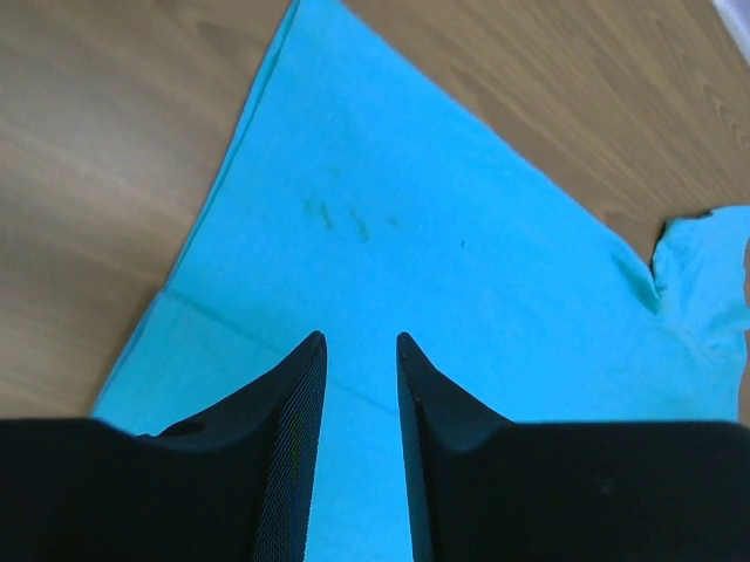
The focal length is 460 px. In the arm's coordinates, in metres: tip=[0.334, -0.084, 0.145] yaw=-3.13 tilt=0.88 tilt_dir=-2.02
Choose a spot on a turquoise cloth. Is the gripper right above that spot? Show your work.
Turquoise cloth: pixel (368, 216)
Where the gripper would land: (259, 297)
Offset right in the image ≈ 0.070 m
Offset up in the image ≈ 0.047 m
Image right, in the arm's axes = (cos(yaw), sin(yaw)) = (cos(-3.13), sin(-3.13)) = (-1.000, -0.012)
Image up, in the arm's axes = (-sin(yaw), cos(yaw)) = (0.012, -1.000)
Move = offset right × image right + offset up × image up = 0.070 × (-1.000, -0.012) + 0.047 × (0.012, -1.000) = (-0.069, -0.048) m
Target = tip + move = (0.334, -0.084) + (-0.069, -0.048) = (0.265, -0.132) m
Length of the move = √((-0.069)² + (-0.048)²) = 0.084 m
Lined up (within 0.02 m)? 0.084 ≥ 0.02, so no
